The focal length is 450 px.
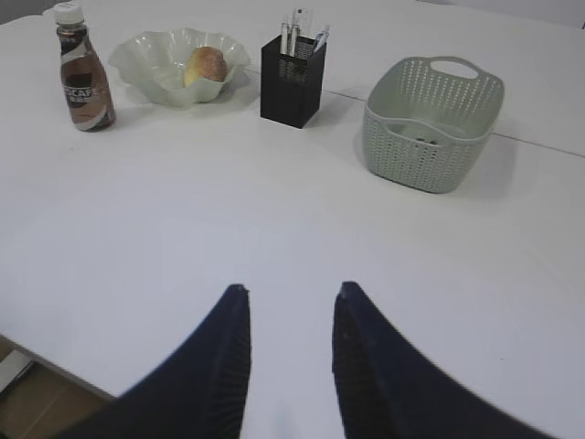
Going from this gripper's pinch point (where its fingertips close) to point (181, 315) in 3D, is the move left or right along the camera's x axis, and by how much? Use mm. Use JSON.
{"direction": "left", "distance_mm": 104}

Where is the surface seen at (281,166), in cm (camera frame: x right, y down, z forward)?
(-1.7, -4.7, 59.9)

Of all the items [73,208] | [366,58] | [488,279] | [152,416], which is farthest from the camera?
[366,58]

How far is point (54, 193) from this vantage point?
1.762 ft

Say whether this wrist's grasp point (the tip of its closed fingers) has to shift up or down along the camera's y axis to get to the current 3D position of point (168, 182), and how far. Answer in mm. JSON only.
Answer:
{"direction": "up", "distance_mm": 50}

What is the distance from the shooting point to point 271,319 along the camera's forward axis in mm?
420

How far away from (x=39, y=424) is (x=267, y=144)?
107.7 centimetres

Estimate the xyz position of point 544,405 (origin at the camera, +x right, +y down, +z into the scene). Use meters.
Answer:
(0.205, 0.167, 0.370)

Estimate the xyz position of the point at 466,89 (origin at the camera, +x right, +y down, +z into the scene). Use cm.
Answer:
(25.2, -16.4, 65.8)

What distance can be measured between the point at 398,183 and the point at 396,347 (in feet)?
1.69

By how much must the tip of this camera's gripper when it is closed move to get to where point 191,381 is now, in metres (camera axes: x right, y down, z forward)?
(-0.016, 0.004, -0.047)

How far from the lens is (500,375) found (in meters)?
0.39

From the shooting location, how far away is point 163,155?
60.3 cm

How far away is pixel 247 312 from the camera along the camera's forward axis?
0.345 ft

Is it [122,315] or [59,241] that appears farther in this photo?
[59,241]

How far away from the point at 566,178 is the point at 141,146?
57.6 cm

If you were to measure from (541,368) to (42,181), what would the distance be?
0.57 m

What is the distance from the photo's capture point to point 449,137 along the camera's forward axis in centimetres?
50.6

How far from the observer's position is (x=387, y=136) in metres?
0.54

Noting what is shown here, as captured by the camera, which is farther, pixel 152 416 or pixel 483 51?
pixel 483 51

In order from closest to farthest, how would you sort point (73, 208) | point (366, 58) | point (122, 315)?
point (122, 315) < point (73, 208) < point (366, 58)

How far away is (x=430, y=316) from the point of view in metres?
0.43

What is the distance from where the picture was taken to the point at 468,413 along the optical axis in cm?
6.4

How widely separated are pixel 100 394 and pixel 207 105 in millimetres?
459

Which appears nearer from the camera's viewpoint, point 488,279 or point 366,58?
point 488,279

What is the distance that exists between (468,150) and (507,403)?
0.27 meters

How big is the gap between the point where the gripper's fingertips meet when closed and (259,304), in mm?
321
